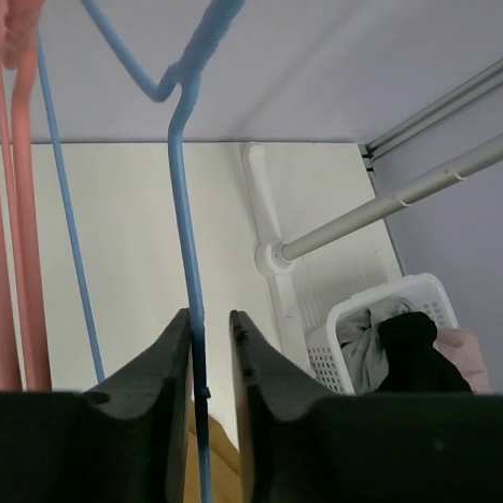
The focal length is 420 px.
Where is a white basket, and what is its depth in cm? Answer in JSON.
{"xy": [421, 289], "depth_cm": 66.1}
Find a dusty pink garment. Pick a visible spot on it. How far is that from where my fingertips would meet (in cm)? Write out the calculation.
Where the fingertips would meet: pixel (215, 316), depth: about 14.9 cm
Dusty pink garment: pixel (458, 344), depth: about 64.1 cm
Ahead = object depth - fingertip depth = 64.1 - 14.9 = 49.2 cm
Right of the fingertips: about 36.7 cm
Down from the fingertips: about 10.8 cm
Straight-line distance = sqrt(ahead^2 + right^2 + down^2) = sqrt(49.2^2 + 36.7^2 + 10.8^2) = 62.3 cm
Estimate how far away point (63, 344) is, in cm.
47.2
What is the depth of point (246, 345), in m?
0.10
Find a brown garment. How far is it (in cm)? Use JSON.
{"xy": [225, 464], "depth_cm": 51.2}
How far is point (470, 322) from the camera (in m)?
0.78
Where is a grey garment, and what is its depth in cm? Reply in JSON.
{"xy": [357, 330], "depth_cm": 60.6}
